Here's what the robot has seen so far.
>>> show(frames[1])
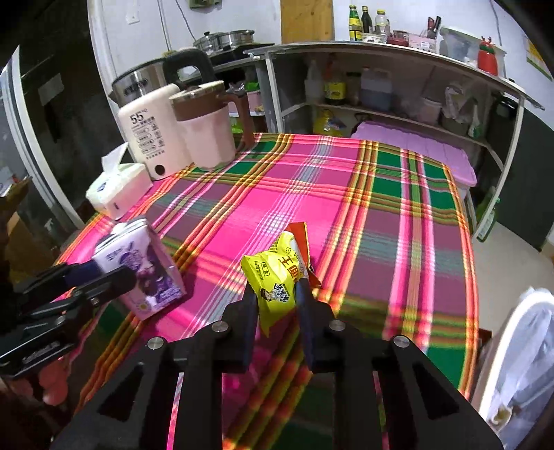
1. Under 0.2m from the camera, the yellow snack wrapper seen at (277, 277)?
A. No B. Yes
B
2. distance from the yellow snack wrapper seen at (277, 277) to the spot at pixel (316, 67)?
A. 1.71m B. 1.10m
B
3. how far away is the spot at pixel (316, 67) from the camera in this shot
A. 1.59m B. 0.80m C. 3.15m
B
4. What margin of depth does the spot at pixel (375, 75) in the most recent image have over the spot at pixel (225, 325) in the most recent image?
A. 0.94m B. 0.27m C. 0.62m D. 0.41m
C
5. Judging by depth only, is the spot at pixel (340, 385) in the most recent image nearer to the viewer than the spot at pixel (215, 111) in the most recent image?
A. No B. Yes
B
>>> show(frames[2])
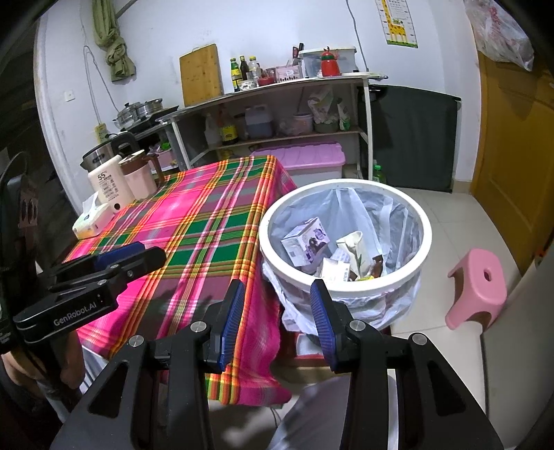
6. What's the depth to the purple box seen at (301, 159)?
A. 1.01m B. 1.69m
A
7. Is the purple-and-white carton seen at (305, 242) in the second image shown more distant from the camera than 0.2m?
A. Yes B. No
A
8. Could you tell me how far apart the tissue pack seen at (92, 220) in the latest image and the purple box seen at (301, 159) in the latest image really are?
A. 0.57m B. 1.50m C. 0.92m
C
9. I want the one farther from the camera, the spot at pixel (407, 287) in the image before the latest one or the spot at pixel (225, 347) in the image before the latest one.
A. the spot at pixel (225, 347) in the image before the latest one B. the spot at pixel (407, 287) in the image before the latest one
B
